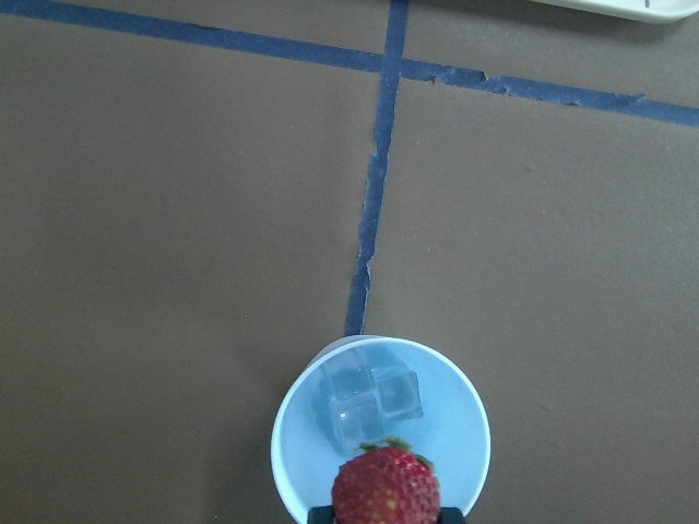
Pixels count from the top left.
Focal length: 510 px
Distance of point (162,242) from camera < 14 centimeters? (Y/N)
N

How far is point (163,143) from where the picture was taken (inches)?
Roughly 9.9 inches

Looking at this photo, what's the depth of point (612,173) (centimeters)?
Roughly 26.7 centimeters

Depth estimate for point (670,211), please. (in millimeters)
Roughly 270 millimeters

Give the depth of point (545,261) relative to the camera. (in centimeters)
Roughly 26.5 centimeters

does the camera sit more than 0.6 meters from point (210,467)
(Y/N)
N

